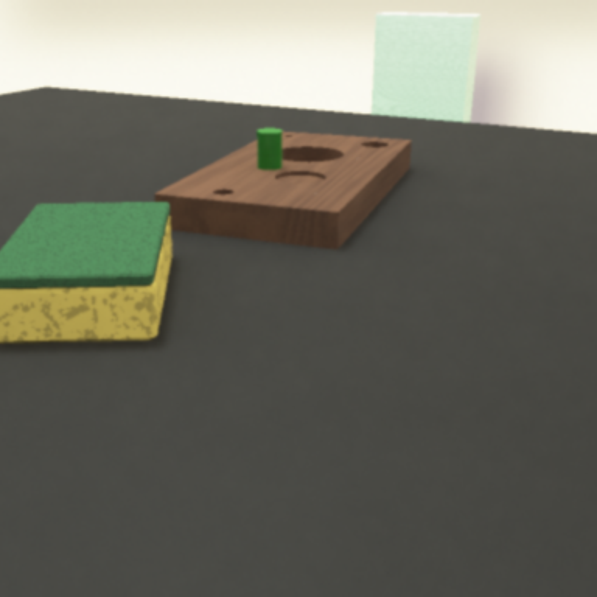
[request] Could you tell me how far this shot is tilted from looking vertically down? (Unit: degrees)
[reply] 67
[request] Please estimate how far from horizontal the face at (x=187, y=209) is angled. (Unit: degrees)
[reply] 90
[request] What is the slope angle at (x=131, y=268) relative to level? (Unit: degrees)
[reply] 2
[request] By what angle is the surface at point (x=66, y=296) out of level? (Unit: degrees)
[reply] 84
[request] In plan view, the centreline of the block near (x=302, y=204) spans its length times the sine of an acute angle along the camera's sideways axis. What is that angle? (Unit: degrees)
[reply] 18
